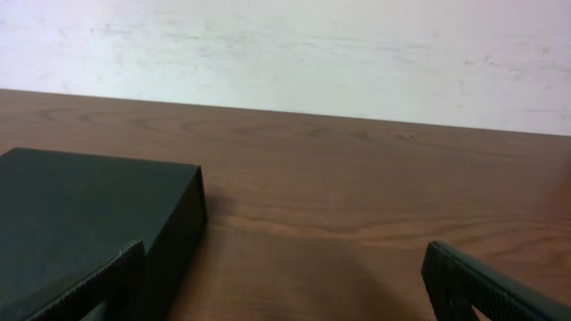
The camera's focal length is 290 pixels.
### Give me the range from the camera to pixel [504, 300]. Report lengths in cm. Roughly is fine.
About 6cm.

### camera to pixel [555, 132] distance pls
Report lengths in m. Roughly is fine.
About 0.58m.

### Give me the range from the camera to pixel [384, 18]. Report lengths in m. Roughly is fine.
About 0.50m.

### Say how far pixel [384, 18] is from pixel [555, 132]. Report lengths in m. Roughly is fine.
About 0.43m.

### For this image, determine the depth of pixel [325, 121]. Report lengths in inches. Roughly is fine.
About 23in.

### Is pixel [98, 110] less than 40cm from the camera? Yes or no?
No.

